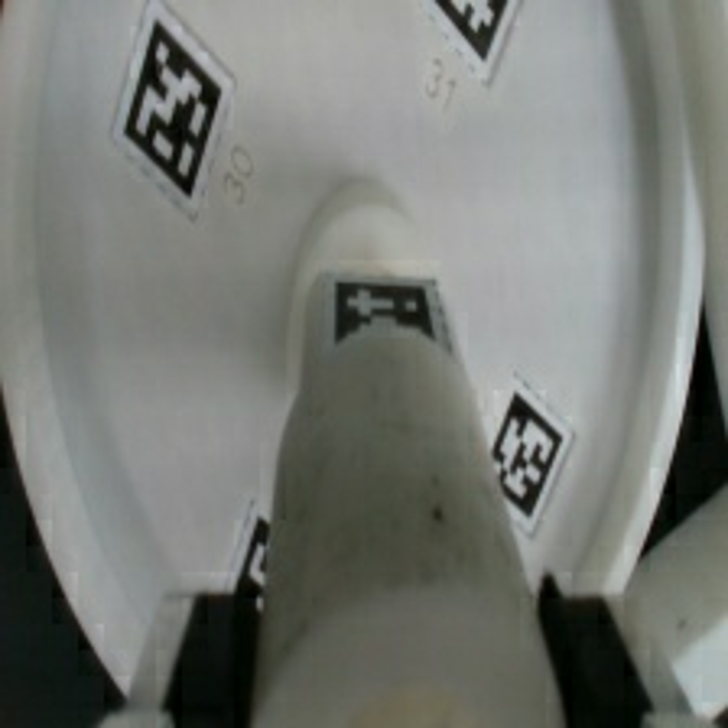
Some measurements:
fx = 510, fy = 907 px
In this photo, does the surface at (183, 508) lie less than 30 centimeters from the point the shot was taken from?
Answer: yes
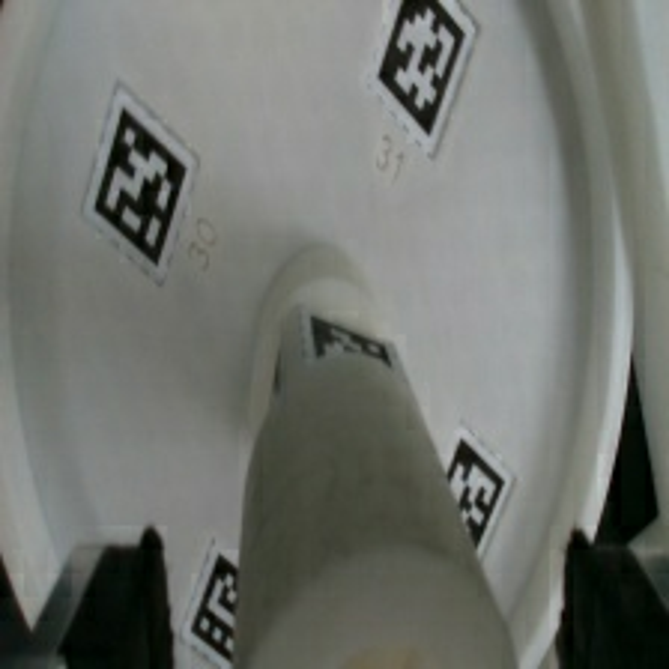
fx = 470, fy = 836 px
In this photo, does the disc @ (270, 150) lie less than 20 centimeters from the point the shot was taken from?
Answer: yes
